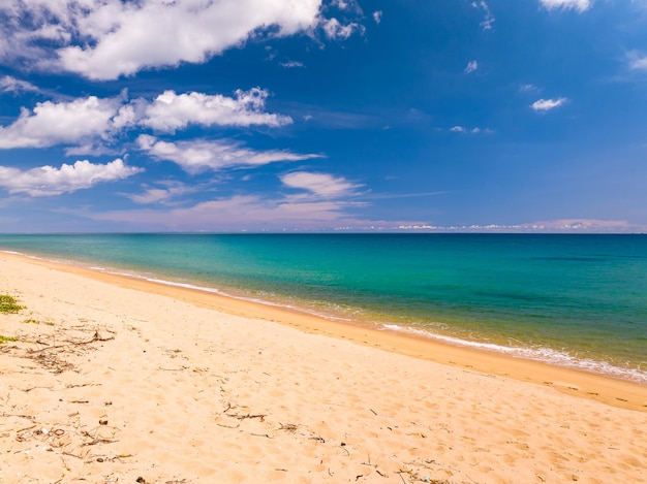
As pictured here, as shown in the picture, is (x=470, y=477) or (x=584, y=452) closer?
(x=470, y=477)

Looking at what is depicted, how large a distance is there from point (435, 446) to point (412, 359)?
709 centimetres

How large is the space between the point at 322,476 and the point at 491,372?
10.6 m

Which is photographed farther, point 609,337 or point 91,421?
point 609,337

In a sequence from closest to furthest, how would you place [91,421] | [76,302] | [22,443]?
1. [22,443]
2. [91,421]
3. [76,302]

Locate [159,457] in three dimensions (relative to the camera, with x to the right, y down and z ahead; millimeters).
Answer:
(-2585, 3409, 5203)

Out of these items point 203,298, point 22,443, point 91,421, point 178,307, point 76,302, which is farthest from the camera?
point 203,298

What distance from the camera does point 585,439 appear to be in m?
7.81

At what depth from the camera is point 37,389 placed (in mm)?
6402

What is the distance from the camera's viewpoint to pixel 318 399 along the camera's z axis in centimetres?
844

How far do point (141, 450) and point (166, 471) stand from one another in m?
0.69

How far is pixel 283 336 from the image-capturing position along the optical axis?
14523 mm

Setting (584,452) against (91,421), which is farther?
(584,452)

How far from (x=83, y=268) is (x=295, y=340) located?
133 feet

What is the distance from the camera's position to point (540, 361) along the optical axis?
1523cm

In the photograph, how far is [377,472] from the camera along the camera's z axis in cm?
571

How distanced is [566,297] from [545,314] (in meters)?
8.02

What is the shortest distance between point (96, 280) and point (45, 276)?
4224mm

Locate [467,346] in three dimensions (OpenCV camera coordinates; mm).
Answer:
(7529, 5451, 17219)

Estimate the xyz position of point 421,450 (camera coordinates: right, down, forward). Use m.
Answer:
(1.94, 4.16, 6.56)

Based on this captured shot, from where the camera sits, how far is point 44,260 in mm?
50938

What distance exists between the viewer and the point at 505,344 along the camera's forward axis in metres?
17.6

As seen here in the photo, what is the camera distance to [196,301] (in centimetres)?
2328
